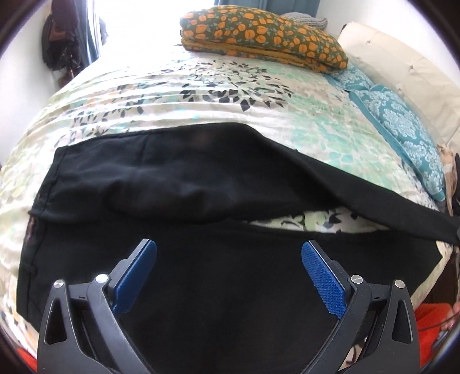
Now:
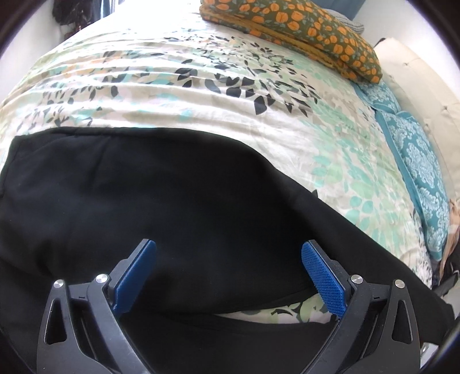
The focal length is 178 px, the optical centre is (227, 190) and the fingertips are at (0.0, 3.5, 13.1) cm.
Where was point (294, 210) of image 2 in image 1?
[286, 161]
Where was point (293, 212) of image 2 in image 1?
[286, 162]
